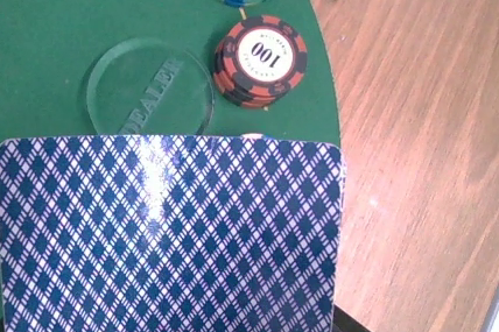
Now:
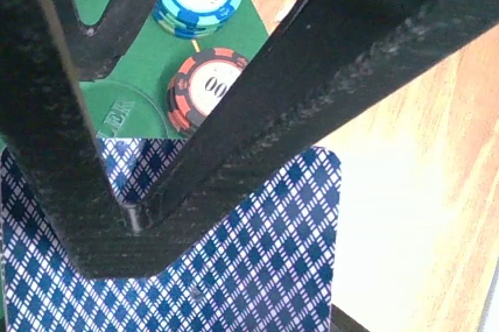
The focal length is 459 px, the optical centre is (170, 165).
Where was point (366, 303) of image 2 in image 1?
[388, 266]
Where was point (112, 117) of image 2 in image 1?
[162, 74]
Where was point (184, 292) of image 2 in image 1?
moved
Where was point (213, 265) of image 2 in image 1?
moved
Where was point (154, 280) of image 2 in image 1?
moved
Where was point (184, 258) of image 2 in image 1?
moved
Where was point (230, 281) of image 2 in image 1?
moved
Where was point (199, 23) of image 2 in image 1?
out of view
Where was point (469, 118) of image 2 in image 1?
out of view
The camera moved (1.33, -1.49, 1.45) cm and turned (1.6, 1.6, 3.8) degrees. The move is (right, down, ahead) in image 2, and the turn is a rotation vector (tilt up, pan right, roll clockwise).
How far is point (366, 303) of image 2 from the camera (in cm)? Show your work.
Match in image 1: (388, 266)
Lens distortion: small
With the camera's turn undone = (388, 266) rotated by (-1.6, -1.6, -3.8) degrees = (380, 264)
Parallax in y = 264 − 303 = -39 px
Pixels from centre = 264 − 165 = 99 px
Depth = (focal length × move down − pixels from centre × move ahead) / parallax = (459 × (-1.49) − 99 × 1.45) / (-39) = (-683.91 − 143.55) / (-39) = -827.46 / (-39) = 21.2 cm
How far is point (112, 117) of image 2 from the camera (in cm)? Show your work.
Match in image 1: (162, 74)
Lens distortion: small
With the camera's turn undone = (162, 74) rotated by (-1.6, -1.6, -3.8) degrees = (144, 88)
Parallax in x = 144 − 112 = 32 px
Pixels from centre = 144 − 170 = -26 px
Depth = (focal length × move right − pixels from centre × move ahead) / parallax = (459 × 1.33 − (-26) × 1.45) / 32 = (610.47 − (-37.7)) / 32 = 648.17 / 32 = 20.3 cm
